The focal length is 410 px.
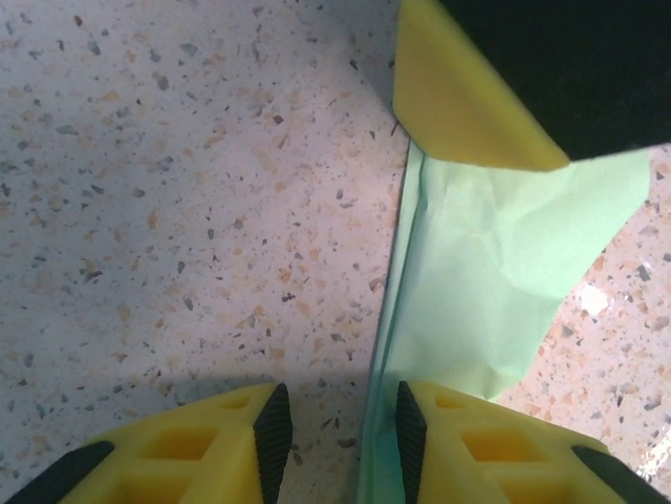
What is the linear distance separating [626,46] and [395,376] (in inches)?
2.91

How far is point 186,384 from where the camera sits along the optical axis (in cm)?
9.2

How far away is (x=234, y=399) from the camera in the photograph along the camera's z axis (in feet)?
0.258

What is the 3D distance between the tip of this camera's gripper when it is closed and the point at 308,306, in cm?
2.3

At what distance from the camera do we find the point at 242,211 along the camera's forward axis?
93mm

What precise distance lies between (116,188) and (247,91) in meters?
0.037

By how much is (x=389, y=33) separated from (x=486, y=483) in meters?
0.093

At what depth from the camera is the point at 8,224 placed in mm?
89

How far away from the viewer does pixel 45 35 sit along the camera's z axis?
0.090m

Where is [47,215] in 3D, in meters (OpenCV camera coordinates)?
(-0.064, -0.008, 0.090)

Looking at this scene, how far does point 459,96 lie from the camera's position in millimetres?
64

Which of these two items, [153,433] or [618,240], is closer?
[153,433]

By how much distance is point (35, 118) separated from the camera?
0.090 m

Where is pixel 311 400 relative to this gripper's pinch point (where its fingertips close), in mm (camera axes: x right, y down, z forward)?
(-7, 0, 0)

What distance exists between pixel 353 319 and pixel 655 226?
0.257ft

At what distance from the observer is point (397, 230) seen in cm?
9.5

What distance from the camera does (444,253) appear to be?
9.6 cm

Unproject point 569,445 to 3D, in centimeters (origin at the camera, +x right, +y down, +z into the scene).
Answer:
(3.6, 3.0, 6.2)

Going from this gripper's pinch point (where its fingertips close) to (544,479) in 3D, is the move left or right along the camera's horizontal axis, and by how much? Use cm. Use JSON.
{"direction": "right", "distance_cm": 2.8}

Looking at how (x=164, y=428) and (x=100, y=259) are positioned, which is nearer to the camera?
(x=164, y=428)

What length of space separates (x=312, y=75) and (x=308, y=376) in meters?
0.070

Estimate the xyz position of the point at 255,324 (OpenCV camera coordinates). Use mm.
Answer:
(-18, 17, 93)

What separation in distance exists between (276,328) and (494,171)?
0.063m
